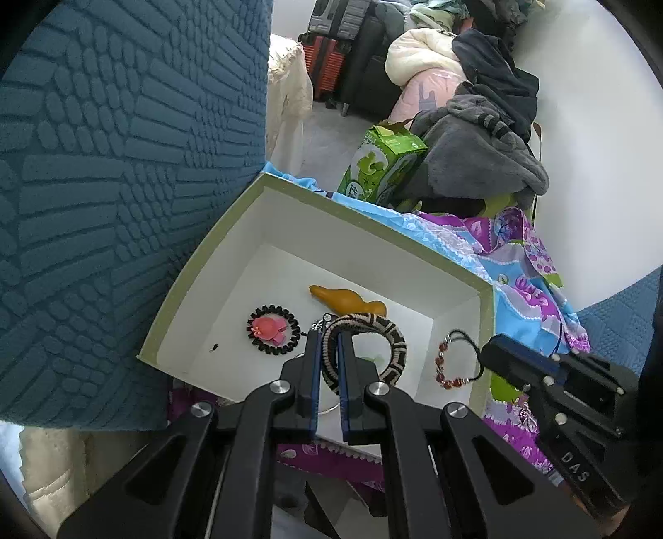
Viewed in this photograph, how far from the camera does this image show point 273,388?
3.05 inches

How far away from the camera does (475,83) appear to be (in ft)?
1.78

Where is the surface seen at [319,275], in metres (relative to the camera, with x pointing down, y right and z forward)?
(0.002, -0.010, 0.293)

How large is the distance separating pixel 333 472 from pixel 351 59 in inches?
58.90

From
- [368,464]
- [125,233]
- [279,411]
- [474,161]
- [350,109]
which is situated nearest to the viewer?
[279,411]

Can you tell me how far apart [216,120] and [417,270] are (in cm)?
22.6

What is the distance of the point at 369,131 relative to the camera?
0.60m

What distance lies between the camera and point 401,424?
2.40 inches

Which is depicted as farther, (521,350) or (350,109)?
(350,109)

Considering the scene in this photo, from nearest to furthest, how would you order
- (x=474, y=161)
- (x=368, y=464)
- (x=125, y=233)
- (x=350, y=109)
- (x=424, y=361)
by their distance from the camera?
(x=125, y=233) → (x=368, y=464) → (x=424, y=361) → (x=474, y=161) → (x=350, y=109)

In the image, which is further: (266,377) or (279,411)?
(266,377)

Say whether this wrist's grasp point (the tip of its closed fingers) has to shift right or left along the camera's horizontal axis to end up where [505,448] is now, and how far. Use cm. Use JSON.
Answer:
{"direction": "right", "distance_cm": 4.8}

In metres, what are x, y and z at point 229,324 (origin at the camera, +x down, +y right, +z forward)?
(0.052, -0.101, 0.243)

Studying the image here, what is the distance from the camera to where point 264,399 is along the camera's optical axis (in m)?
0.07

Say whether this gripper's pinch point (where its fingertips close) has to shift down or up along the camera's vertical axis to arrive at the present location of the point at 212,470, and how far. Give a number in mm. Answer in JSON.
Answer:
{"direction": "down", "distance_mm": 21}

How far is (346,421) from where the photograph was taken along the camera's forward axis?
6.9cm

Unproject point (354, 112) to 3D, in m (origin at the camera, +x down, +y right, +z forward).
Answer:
(-0.929, 0.152, 1.260)

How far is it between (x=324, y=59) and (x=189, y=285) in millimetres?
1412

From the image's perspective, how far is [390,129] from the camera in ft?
2.04

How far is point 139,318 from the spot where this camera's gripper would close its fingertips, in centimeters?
12.6

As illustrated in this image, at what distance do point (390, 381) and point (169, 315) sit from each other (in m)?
0.14

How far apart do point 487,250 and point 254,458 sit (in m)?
0.65

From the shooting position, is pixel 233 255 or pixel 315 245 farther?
pixel 315 245

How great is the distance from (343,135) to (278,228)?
1.13 m

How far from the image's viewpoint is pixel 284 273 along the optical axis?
28.4 cm

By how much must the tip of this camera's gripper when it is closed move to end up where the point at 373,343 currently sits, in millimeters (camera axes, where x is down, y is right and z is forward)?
(43, 50, 143)

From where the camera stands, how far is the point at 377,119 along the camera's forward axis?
1259 mm
